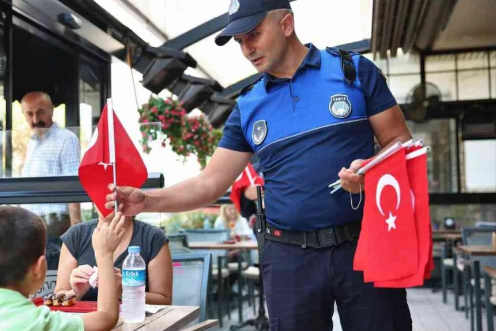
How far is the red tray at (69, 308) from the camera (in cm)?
239.1
